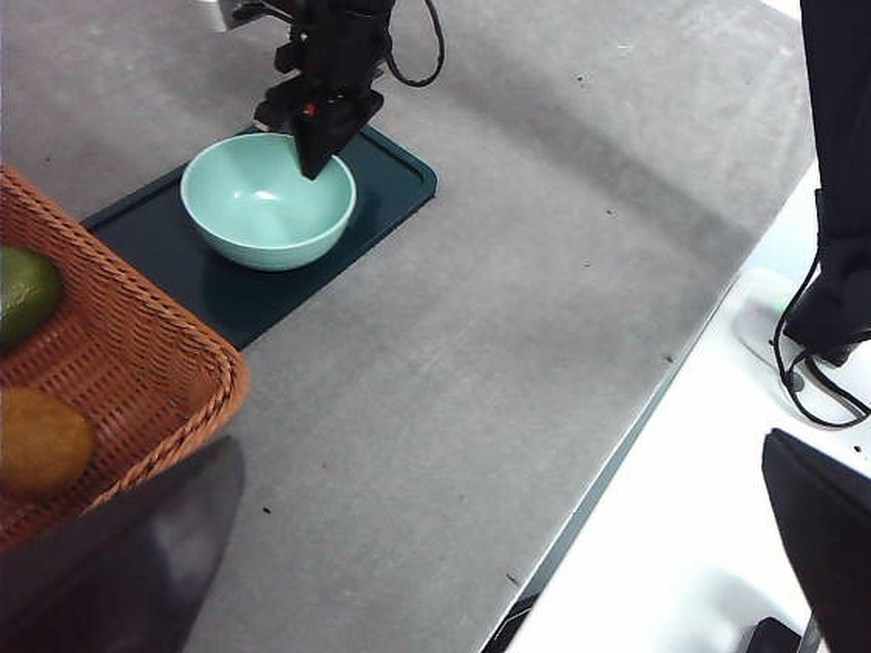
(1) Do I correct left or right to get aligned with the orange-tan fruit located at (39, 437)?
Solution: Left
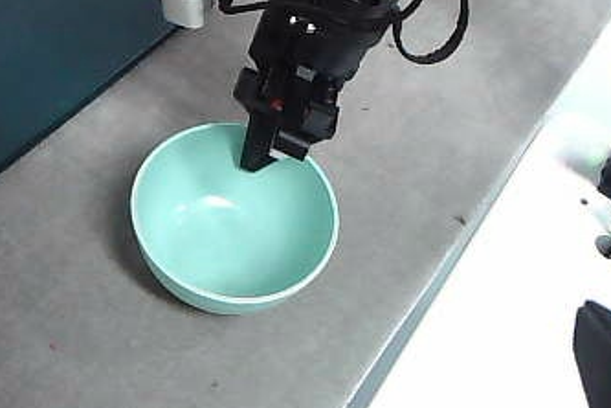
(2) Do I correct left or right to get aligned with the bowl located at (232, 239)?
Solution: Left
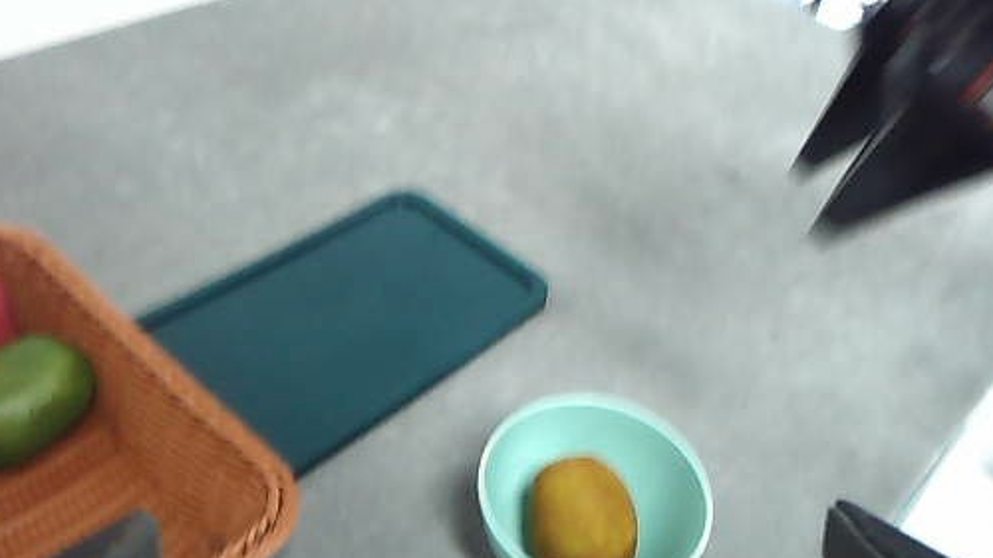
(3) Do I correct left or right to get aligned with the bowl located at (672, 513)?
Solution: Right
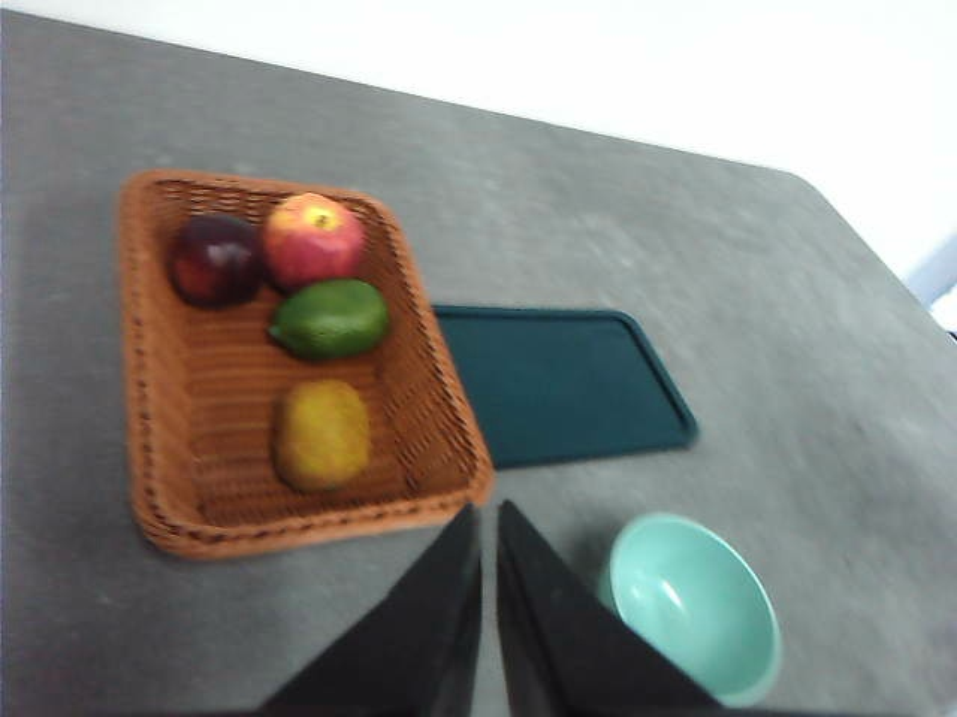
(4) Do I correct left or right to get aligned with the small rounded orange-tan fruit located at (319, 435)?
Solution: Left
